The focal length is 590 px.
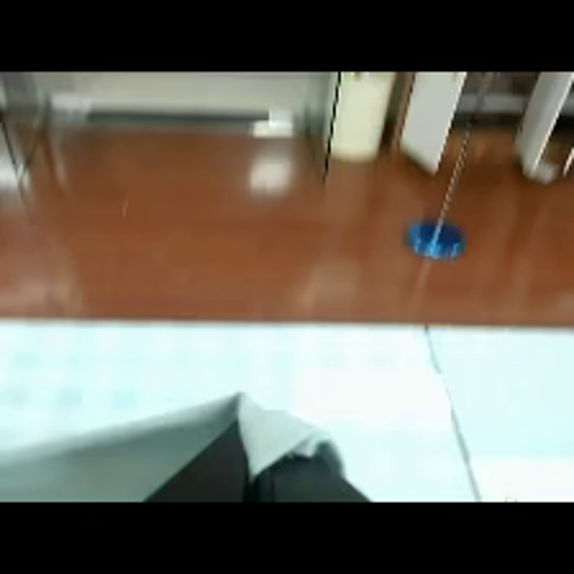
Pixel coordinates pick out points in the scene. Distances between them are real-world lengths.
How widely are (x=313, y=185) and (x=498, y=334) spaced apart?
50.0 cm

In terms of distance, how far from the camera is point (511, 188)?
1.293m

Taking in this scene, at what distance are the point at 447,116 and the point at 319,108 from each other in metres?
0.279

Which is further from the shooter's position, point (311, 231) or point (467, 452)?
point (311, 231)

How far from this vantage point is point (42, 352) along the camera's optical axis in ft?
2.940

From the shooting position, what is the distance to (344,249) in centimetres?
111.1

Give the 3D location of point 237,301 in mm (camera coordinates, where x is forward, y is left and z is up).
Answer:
(1000, 20, 31)

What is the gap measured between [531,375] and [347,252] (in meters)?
0.383

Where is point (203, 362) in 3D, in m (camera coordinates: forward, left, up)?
(0.896, 0.069, -0.066)

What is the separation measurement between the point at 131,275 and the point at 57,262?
13.7 cm

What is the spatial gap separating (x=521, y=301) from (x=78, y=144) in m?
0.974

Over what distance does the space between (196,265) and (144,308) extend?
13.9 centimetres

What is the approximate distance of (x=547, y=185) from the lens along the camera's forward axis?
1307mm

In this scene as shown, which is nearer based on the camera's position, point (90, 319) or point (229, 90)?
point (90, 319)

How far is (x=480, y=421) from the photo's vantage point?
852 mm

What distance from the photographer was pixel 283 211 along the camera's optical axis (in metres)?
1.188

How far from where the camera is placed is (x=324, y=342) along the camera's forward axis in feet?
3.085

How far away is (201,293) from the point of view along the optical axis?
39.66 inches

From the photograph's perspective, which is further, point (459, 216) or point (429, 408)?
point (459, 216)

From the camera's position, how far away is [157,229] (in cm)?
112.4

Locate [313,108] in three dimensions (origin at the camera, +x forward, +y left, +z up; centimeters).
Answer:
(134.8, -14.9, 48.3)
